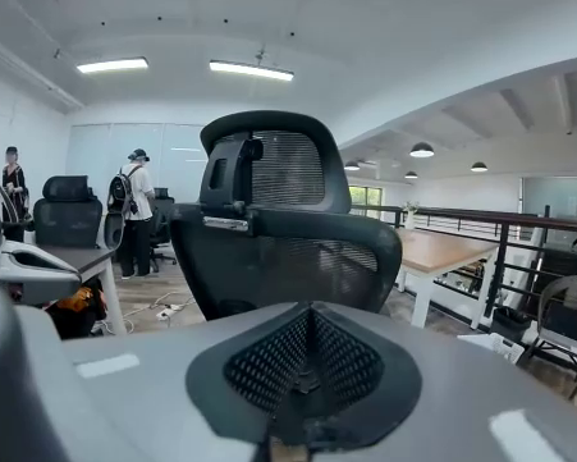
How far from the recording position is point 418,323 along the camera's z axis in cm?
81.1

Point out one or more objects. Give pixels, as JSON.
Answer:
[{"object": "wood-topped desk", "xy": [444, 251]}]

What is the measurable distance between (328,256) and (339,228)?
65 mm

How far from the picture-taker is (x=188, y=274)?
48.1 cm

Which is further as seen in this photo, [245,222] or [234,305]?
[234,305]

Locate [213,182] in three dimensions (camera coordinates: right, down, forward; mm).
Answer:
(-116, -72, 281)

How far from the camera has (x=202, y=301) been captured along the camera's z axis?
51.0 cm

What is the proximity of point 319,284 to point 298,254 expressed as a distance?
0.235 ft

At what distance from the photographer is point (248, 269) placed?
1.322 feet

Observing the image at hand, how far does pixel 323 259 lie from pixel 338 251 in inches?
1.28

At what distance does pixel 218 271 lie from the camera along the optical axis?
0.449 m

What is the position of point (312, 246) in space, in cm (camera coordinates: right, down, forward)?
(4.0, 2.6, 31.6)

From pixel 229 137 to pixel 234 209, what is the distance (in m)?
0.146

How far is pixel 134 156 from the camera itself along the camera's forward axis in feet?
7.251

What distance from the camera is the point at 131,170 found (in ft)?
6.874

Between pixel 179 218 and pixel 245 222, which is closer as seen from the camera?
pixel 245 222

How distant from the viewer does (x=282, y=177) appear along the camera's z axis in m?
0.311
